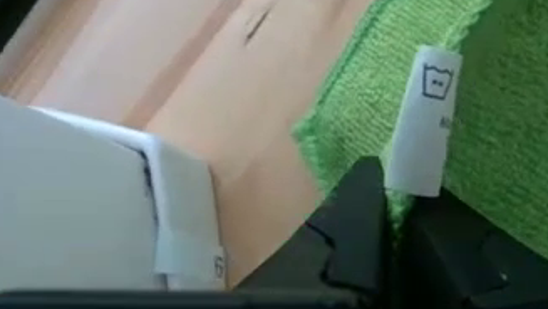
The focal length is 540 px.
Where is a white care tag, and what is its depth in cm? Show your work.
Pixel: (426, 120)
Edge pixels: (407, 193), (436, 48)
Size in pixels = √((436 - 407)² + (193 - 48)²) = 148 px
True size ≈ 2.6 cm
Depth = focal length · true size / size in pixels = 540 · 2.6 / 148 = 9.5 cm
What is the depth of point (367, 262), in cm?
6.4
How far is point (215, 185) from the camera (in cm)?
17.1
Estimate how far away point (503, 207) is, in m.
0.127
